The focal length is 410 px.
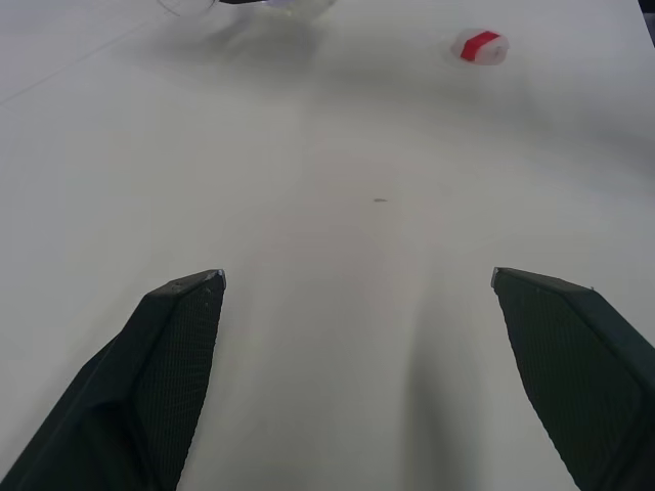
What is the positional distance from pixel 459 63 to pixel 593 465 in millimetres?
310

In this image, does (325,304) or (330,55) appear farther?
(330,55)

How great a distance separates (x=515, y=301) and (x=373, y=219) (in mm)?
113

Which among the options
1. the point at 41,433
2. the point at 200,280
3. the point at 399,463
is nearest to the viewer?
the point at 41,433

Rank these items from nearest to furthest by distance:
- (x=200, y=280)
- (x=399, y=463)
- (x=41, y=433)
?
(x=41, y=433) < (x=200, y=280) < (x=399, y=463)

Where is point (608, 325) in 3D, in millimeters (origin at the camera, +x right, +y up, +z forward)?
(46, -13, 67)

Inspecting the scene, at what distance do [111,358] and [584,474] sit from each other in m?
0.080

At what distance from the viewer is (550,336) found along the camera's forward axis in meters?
0.079

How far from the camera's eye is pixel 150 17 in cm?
34.2

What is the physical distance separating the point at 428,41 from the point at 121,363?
0.354 metres

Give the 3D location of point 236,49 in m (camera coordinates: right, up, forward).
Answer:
(-0.072, 0.153, 0.311)

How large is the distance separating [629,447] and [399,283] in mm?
116

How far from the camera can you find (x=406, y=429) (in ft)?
0.446

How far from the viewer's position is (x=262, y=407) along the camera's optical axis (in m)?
0.127

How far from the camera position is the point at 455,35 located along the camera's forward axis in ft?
1.138

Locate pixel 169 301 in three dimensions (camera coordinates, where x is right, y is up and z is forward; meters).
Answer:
(-0.029, -0.010, 0.074)

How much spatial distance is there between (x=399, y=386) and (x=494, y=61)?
0.915ft

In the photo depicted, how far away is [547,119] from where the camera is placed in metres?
0.272

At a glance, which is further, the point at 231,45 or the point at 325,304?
the point at 231,45

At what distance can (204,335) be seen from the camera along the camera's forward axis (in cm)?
8.6

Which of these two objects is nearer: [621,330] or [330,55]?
[621,330]

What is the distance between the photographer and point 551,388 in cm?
7.8

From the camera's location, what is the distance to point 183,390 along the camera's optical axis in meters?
0.072
